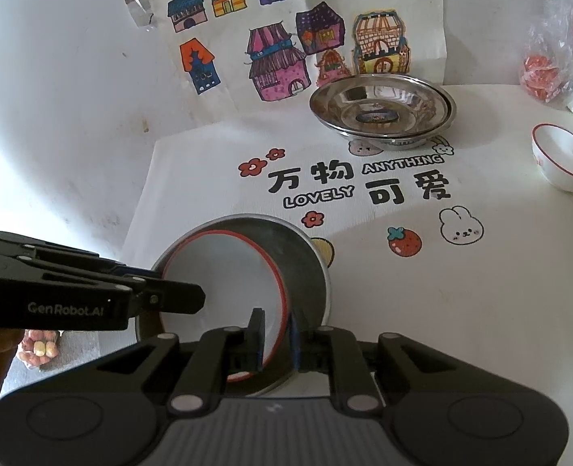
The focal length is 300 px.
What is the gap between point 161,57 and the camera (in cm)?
32.6

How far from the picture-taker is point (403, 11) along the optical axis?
290 millimetres

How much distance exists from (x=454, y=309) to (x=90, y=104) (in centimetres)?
51.7

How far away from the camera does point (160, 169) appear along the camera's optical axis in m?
0.37

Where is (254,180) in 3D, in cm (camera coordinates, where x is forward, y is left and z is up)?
(31.0, 3.4, 5.5)

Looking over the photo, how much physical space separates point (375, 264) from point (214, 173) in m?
0.21

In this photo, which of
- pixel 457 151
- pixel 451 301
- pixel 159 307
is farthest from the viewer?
pixel 457 151

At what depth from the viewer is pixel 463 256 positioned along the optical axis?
20.3 centimetres

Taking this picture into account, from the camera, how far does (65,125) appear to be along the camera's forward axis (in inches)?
14.64

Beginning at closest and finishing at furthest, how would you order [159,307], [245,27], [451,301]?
[159,307], [451,301], [245,27]

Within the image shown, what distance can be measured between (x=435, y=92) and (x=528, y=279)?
9.48 inches

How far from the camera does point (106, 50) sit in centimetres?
29.9

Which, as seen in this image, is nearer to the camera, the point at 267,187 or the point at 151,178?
the point at 267,187

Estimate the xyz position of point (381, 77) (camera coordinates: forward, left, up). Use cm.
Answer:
(34.5, -12.8, 20.7)

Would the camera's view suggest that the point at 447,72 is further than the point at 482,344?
Yes

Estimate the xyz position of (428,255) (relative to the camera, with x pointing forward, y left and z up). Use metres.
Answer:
(0.212, -0.109, -0.016)

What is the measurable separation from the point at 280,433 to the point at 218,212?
0.855 feet

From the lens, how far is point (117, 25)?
0.900 feet

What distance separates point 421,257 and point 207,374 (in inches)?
7.57

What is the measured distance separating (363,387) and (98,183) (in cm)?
57.1

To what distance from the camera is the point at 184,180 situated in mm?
339

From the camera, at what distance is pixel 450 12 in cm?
28.2

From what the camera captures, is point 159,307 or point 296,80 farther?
point 296,80
